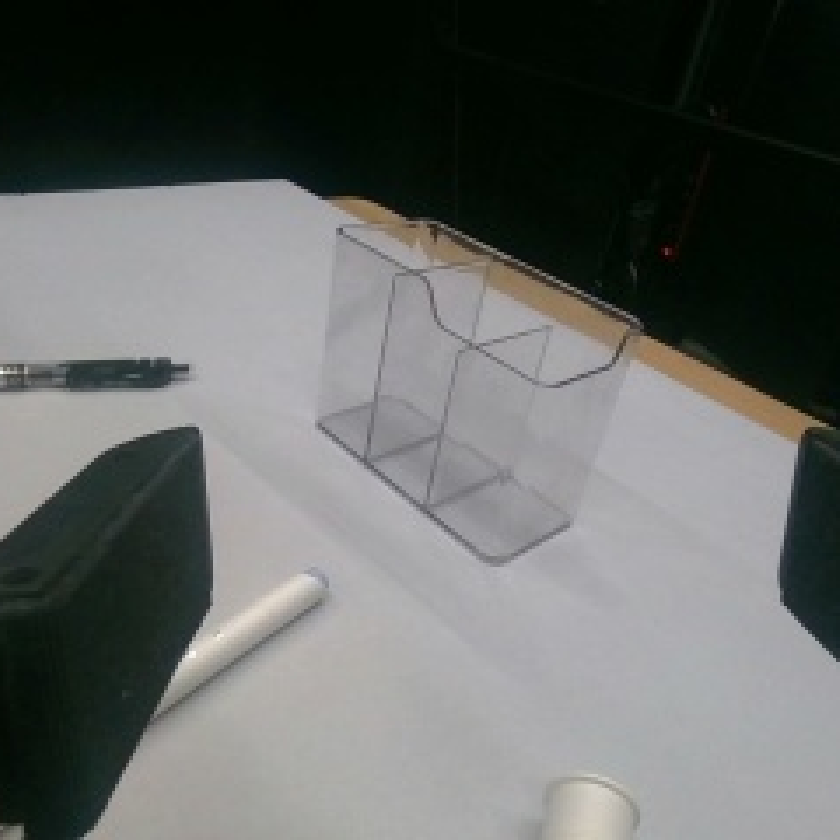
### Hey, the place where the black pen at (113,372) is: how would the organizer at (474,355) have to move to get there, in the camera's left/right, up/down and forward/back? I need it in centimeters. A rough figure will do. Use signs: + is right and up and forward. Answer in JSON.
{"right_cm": -17, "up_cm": 0, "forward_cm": 9}

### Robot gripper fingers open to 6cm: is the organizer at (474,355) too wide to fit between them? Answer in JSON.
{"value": true}

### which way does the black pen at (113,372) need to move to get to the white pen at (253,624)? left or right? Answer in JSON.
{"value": "right"}

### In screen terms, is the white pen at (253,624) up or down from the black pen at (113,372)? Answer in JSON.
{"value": "down"}

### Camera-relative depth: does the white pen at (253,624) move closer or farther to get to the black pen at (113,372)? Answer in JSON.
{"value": "farther"}

